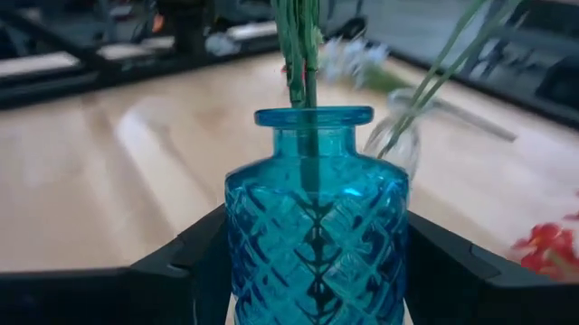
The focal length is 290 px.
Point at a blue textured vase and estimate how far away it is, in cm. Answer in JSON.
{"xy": [317, 198], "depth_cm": 6.8}
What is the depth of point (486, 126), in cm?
42.8
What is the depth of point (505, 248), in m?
0.259
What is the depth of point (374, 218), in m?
0.070
